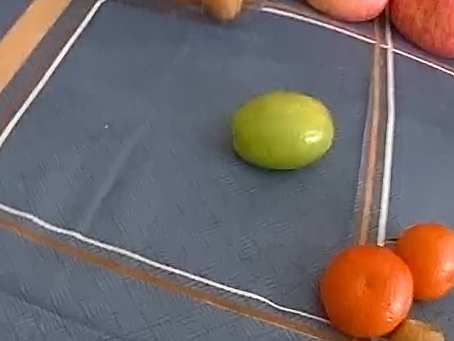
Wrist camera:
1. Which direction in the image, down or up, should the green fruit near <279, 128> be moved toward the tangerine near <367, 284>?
Down
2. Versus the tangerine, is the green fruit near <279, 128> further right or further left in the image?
Left
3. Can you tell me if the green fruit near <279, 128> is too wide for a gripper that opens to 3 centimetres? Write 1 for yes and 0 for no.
1
